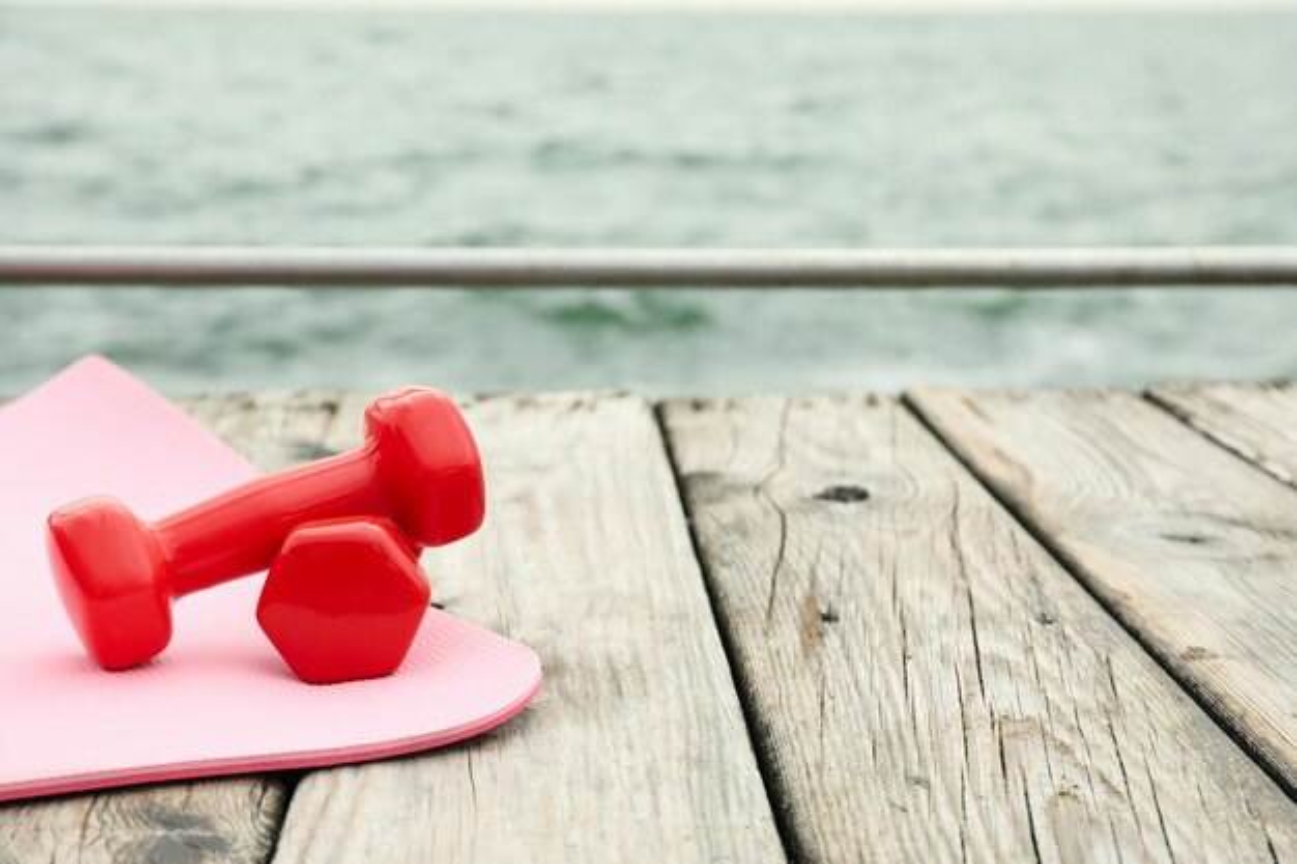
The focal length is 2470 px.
How far are the red dumbbell seen at column 260, row 521 and the surface at column 597, row 688 from each other? No need to be exact.
6 inches.

How much distance separates the camera from the dumbbell weight head seen at column 110, row 581? No need to be exact.
35 inches.

Is distance camera to the red dumbbell seen at column 260, row 521 smaller than 20 inches? (Y/N)
N.

What's the depth to the red hexagonal dumbbell end seen at column 344, row 599? No need to be exact.
35 inches.

Relative to the surface at column 597, row 688, how far back does the surface at column 1014, row 510 sit? No need to be exact.
9 inches.

How far is the red hexagonal dumbbell end seen at column 344, row 599 away from the dumbbell handle seen at column 264, row 519? No need to be exact.
2 inches.

